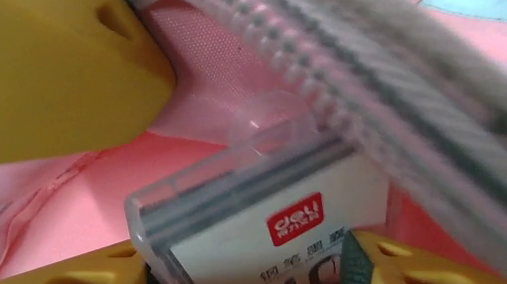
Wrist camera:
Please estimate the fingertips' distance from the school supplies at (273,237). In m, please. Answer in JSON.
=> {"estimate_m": 0.018}
